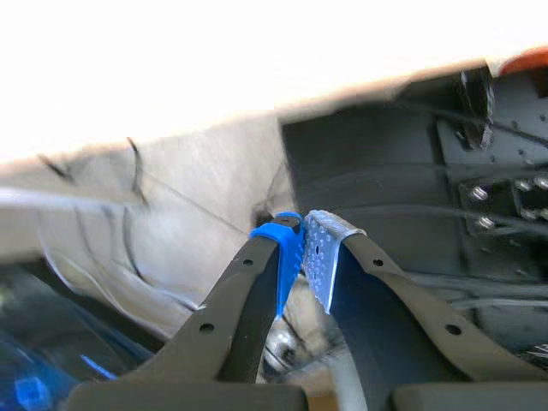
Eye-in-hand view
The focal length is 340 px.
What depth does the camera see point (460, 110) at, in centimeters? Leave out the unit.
34.8
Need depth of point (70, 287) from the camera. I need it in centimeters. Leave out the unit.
83.3
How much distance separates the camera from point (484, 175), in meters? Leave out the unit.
0.347
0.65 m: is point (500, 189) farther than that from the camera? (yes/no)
No
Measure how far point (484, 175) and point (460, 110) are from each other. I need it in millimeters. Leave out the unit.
72
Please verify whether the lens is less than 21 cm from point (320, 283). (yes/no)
Yes
